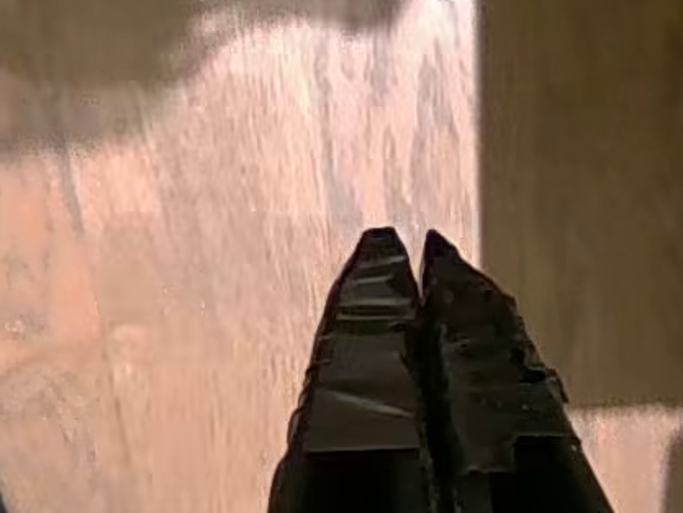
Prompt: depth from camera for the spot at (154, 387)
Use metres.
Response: Roughly 0.602m.

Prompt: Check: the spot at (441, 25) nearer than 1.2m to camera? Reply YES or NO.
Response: YES.

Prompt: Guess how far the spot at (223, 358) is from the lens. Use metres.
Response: 0.594m, roughly.

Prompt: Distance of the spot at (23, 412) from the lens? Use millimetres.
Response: About 607mm from the camera.

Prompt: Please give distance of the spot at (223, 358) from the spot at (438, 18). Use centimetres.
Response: Roughly 22.0cm.

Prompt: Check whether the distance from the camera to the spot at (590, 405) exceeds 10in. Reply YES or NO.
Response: YES.

